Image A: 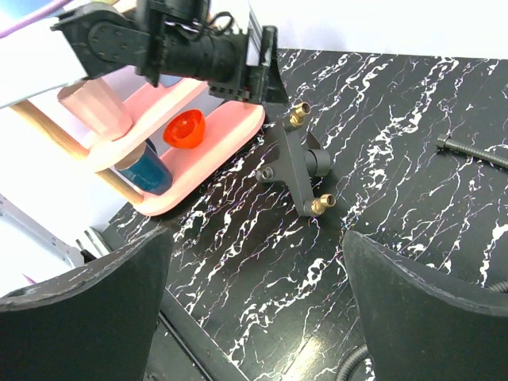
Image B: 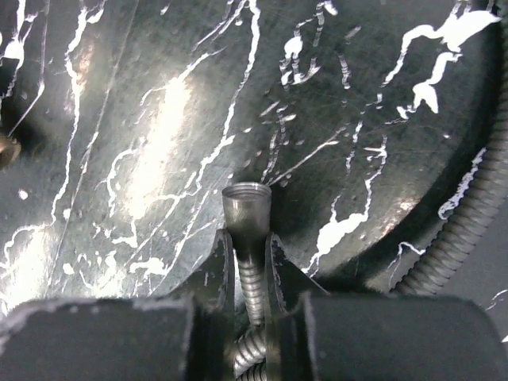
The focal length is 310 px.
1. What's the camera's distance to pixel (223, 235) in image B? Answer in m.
0.132 m.
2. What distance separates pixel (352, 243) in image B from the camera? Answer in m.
0.150 m.
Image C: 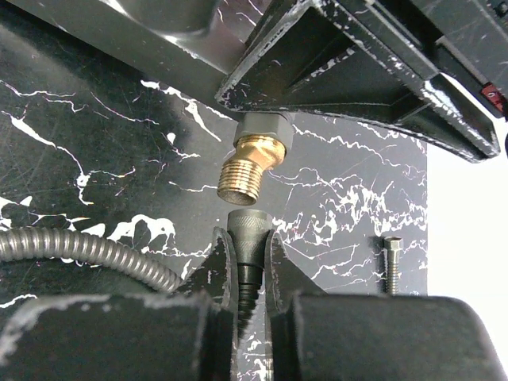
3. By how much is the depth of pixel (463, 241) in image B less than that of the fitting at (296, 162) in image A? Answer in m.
0.395 m.
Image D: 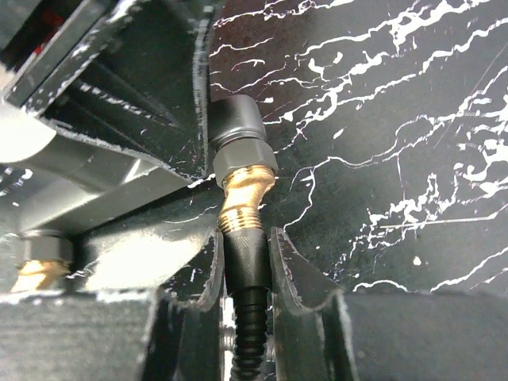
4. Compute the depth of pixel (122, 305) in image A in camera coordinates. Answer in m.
0.102 m.
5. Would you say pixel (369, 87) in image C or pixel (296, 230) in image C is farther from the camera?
Pixel (296, 230) in image C.
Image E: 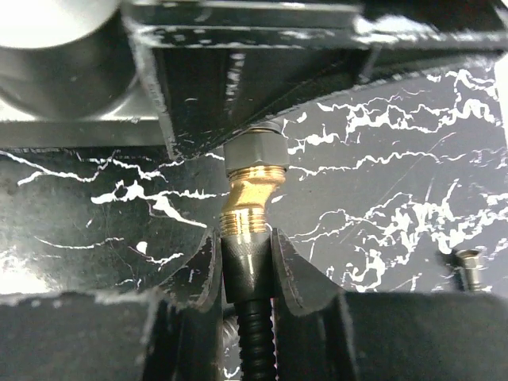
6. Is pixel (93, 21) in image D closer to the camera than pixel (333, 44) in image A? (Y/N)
Y.
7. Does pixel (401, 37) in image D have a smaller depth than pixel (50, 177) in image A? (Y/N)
Y.
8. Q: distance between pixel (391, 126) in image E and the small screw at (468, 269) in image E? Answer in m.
0.172 m.
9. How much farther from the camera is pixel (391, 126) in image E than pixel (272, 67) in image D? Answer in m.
0.047 m.
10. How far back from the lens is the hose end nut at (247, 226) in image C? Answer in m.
0.139 m.
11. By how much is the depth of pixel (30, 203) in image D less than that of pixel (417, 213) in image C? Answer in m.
0.310 m.
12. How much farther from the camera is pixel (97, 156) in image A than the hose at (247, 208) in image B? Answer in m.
0.460 m.
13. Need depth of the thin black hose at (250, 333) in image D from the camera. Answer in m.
0.116 m.
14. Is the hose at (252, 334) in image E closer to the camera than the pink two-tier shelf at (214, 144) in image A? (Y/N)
Y.
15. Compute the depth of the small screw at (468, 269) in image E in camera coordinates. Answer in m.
0.322 m.
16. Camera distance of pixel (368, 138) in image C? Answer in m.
0.388 m.
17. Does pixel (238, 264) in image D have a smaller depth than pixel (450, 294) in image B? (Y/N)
Y.
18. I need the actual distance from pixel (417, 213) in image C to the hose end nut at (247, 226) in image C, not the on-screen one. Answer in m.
0.459 m.
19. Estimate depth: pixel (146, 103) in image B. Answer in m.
0.143 m.
